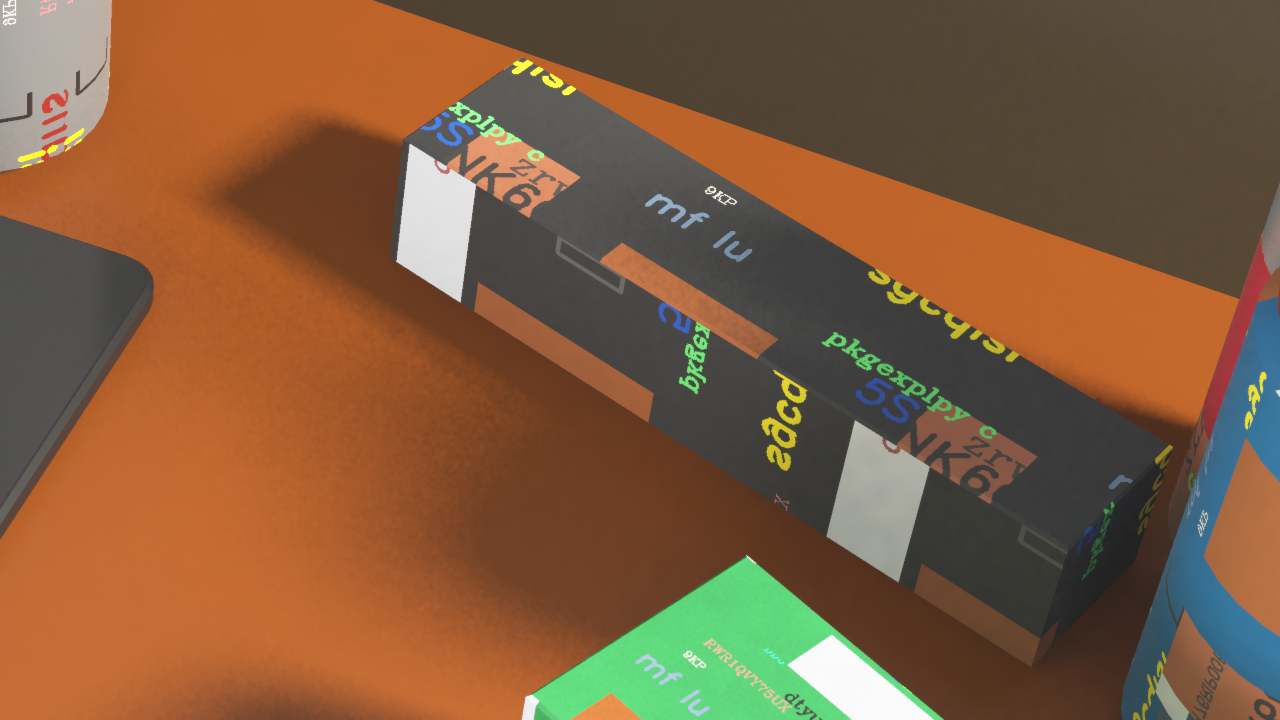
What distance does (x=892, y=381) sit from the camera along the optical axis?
80.3 centimetres

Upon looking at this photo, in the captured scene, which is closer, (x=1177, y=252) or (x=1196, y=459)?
(x=1196, y=459)

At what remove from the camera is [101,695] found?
0.757 m

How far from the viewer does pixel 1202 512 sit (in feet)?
2.395

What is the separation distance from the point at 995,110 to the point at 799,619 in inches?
15.64

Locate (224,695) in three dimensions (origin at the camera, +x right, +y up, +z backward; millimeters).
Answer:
(-92, -74, -761)

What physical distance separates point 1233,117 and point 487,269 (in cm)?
28.5

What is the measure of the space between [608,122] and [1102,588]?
0.168m

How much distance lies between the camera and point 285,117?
905 millimetres

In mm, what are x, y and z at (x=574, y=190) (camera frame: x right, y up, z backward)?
(-16, 41, -837)

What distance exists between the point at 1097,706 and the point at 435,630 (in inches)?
6.02

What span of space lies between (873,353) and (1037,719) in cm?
9.3

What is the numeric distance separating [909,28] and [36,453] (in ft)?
1.180

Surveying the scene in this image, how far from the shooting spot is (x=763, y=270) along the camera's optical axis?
2.706ft

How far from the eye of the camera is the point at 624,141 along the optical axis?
0.853m

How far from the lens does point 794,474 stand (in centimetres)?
81.6

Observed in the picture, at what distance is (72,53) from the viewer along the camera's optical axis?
855mm

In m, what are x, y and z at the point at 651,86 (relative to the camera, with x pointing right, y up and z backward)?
(0.004, 0.087, -1.102)

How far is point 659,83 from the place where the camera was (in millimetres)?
1100
